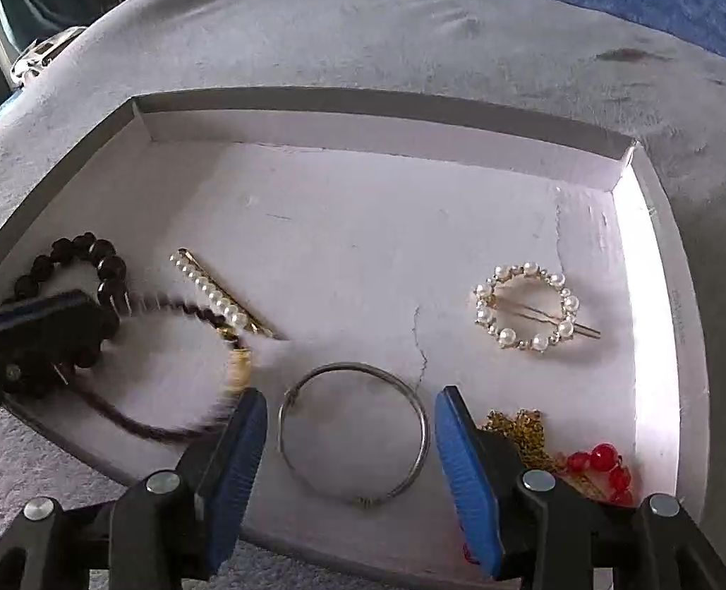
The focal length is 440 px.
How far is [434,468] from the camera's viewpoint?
127 mm

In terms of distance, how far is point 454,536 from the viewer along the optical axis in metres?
0.114

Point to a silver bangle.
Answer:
[356,442]

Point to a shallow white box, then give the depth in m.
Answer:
[353, 227], 0.191 m

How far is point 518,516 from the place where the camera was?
0.071 meters

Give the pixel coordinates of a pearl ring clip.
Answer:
[529, 308]

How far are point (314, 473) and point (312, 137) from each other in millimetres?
170

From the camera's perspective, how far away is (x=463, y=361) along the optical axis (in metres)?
0.149

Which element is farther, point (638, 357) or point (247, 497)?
point (638, 357)

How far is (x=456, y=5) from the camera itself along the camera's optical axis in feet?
1.297

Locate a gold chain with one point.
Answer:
(522, 428)

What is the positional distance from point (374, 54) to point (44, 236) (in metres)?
0.272

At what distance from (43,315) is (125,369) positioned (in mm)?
49

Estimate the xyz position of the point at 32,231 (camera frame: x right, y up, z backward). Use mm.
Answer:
(-175, 34, -180)

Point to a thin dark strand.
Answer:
(142, 429)

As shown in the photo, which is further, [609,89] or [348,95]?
[609,89]

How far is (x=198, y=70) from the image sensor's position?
32.0cm

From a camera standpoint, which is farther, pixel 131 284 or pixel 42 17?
pixel 42 17

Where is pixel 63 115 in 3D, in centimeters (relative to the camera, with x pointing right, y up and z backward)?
(-26.9, 16.3, -29.8)

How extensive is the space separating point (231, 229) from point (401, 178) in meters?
0.085

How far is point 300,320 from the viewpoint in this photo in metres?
0.164

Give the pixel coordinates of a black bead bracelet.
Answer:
[99,255]

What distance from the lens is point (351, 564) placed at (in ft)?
0.365
